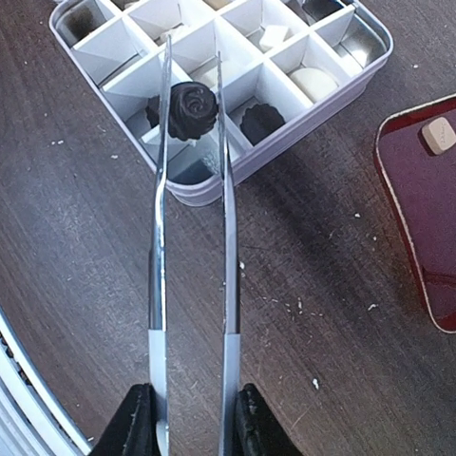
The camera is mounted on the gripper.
Suppose the chocolate located at (263, 119) were carried across to the other side of the gripper. Would the gripper then be to the right of it, as the camera sees it? -> Yes
From which side should air be blown at the red tray located at (436, 192) to move it away from the photo's middle, left or right? -> Left
